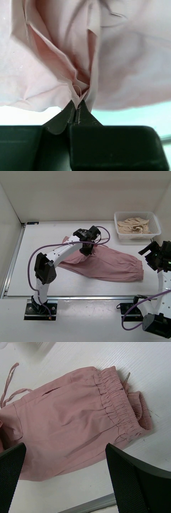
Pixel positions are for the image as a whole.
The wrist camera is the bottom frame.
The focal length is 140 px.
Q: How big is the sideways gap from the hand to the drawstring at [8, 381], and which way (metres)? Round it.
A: 0.21 metres to the left.
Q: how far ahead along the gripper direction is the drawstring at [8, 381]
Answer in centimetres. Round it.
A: 35 centimetres.
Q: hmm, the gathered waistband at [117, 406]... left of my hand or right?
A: Right.
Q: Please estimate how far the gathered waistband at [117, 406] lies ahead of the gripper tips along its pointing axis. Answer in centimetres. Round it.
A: 12 centimetres.
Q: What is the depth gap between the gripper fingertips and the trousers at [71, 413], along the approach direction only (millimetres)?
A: 155 millimetres.
